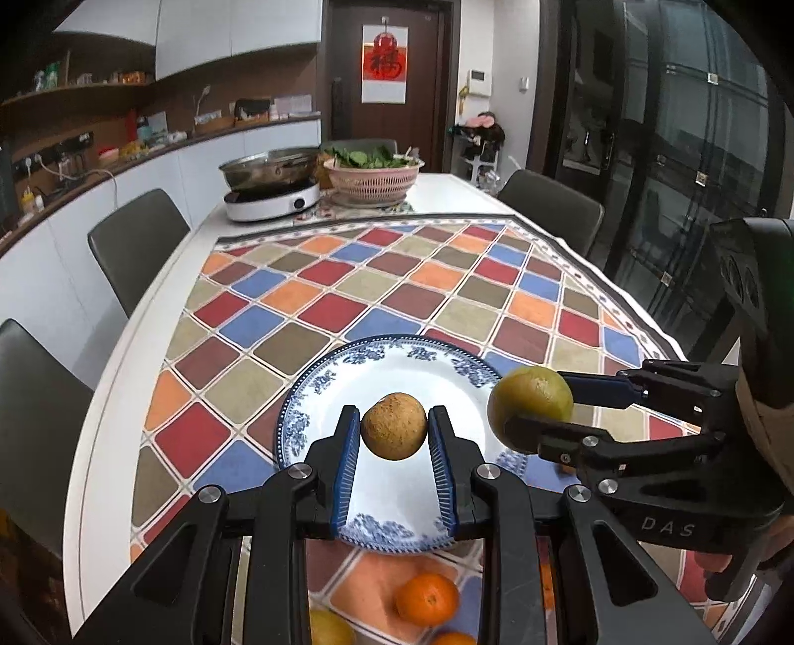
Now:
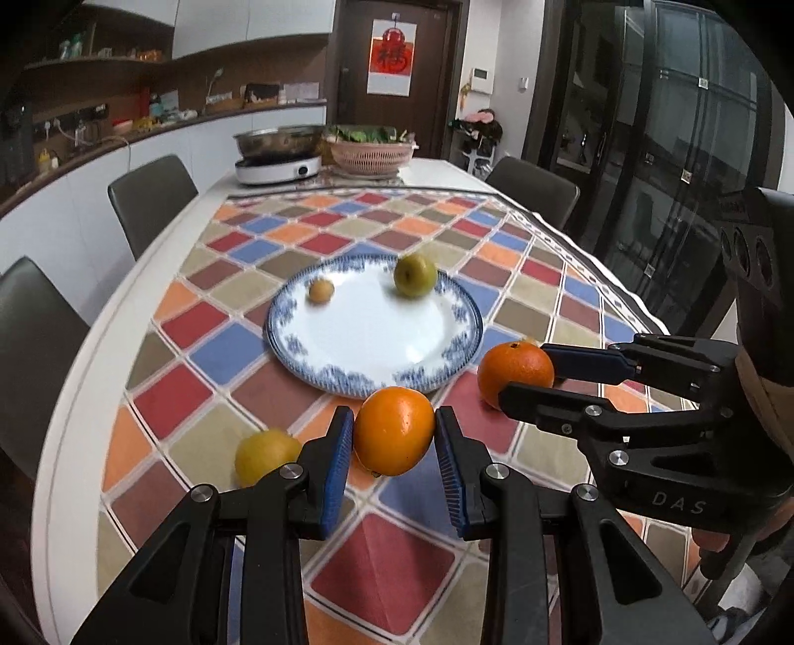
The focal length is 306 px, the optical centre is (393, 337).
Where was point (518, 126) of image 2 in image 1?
[521, 128]
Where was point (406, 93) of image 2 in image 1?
[402, 100]
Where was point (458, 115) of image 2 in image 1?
[457, 121]
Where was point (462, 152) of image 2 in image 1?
[464, 159]
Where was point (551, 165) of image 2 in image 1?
[557, 169]
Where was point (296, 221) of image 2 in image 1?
[295, 276]
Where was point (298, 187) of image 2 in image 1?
[295, 223]
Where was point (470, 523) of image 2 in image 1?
on the gripper
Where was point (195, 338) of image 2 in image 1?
[196, 459]
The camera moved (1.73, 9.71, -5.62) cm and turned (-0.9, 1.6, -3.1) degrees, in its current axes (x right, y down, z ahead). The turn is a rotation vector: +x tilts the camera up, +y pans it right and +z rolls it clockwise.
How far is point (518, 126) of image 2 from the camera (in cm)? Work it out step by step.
Same point in image 1: (521, 128)
Lens distortion: too large to triangulate
Depth by eye: about 156.4 cm
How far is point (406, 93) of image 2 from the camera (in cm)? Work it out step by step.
Same point in image 1: (402, 100)
Lens distortion: too large to triangulate
Depth by eye: about 179.0 cm
